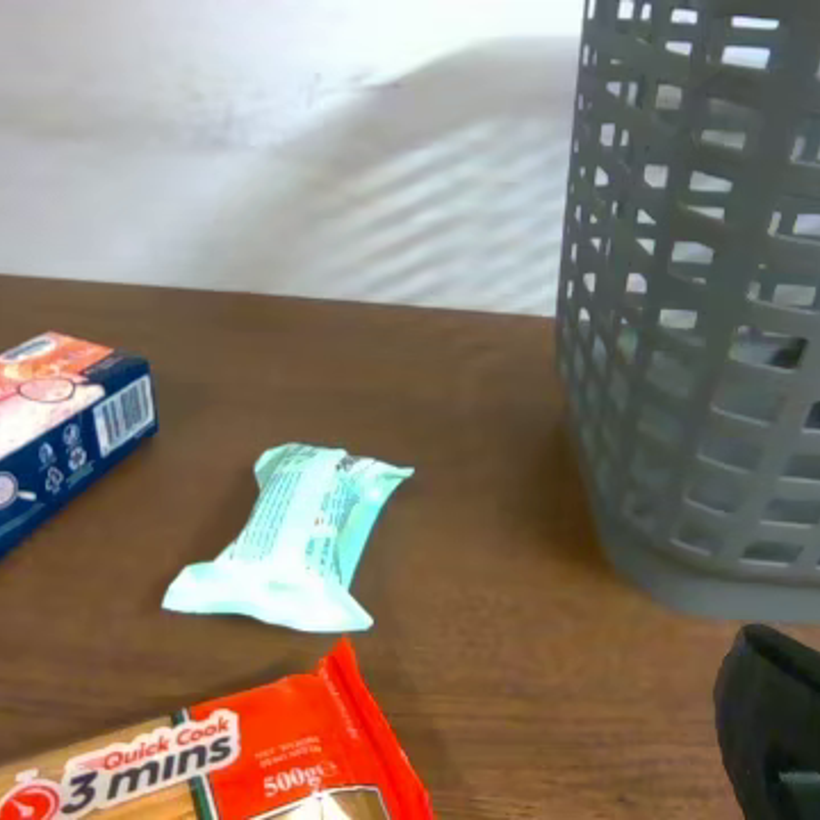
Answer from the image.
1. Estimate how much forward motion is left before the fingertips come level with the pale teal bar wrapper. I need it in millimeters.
171 millimetres
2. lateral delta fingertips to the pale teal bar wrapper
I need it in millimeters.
Left 32 millimetres
